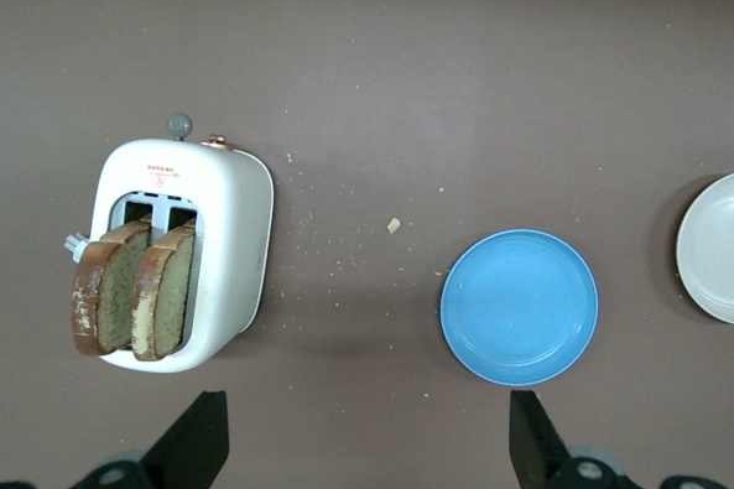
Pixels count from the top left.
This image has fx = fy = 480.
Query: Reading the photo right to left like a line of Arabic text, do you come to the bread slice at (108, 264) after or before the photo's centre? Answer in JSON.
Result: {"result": "after"}
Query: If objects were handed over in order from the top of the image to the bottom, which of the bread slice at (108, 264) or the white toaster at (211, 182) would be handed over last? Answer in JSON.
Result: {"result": "the bread slice"}
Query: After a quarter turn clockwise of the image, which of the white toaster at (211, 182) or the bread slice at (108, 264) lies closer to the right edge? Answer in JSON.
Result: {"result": "the white toaster"}
